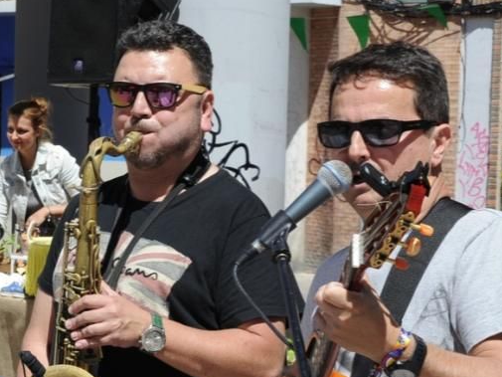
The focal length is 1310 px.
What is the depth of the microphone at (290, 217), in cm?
215.2
